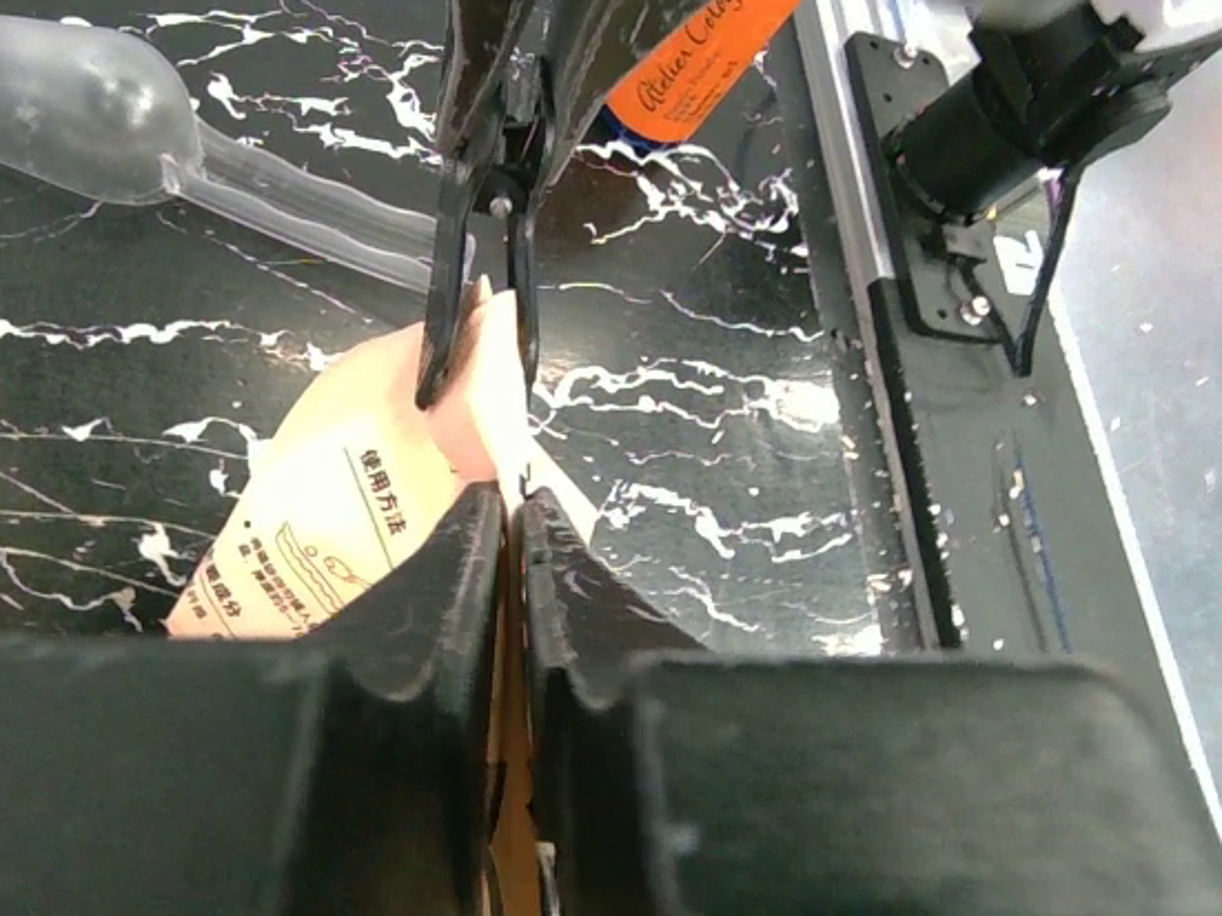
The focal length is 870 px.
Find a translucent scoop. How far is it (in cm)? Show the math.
Location: (80, 109)
Opposite edges: (128, 202), (172, 70)
Span in the image = sqrt((172 - 128)^2 + (202 - 70)^2) = 139 px
True span: about 5.1 cm
Distance from the camera = focal length * true span / span in the image = 870 * 5.1 / 139 = 31.9 cm
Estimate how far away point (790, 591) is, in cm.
36.0
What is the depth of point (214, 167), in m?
0.327
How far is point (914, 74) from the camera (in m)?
0.514
